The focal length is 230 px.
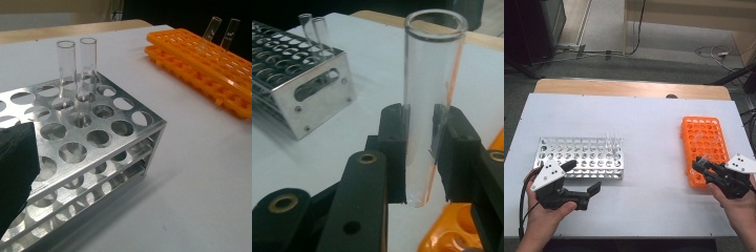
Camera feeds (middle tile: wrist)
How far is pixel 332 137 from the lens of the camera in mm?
287

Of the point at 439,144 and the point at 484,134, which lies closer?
the point at 439,144

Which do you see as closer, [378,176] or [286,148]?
[378,176]

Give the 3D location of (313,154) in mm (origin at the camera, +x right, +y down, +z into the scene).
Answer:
(-73, 33, 270)

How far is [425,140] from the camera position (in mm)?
79

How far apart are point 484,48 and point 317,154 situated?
337 millimetres

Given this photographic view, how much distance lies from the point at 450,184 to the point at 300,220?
0.164 feet

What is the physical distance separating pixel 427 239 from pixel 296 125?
20.2 centimetres

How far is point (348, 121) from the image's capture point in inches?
11.97

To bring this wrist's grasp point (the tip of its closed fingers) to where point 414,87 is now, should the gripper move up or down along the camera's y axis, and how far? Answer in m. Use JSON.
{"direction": "up", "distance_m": 0.018}

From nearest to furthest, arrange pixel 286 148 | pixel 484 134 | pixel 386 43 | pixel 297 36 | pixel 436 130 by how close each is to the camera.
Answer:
pixel 436 130, pixel 484 134, pixel 286 148, pixel 297 36, pixel 386 43

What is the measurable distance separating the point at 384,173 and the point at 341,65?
24.9 centimetres

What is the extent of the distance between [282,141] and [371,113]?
115 mm

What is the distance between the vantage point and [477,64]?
359 millimetres

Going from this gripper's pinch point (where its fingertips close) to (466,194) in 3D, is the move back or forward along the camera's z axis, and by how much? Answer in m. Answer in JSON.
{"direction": "back", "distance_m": 0.031}

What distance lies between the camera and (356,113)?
12.28 inches

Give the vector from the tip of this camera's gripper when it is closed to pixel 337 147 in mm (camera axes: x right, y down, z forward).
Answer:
(-67, 19, 162)

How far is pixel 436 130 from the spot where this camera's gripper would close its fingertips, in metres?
0.034

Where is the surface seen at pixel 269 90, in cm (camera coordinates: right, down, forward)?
(-11.0, -3.6, 24.6)

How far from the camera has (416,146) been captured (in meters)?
0.081

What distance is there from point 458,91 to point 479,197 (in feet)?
0.876

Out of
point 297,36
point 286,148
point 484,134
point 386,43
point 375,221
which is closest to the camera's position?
point 375,221

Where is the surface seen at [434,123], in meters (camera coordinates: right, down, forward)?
(0.019, -0.001, 0.074)

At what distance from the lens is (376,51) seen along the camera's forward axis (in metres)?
0.442

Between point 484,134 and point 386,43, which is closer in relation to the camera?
point 484,134

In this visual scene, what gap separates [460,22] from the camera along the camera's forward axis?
0.199ft

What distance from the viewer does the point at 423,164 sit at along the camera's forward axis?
8.6cm
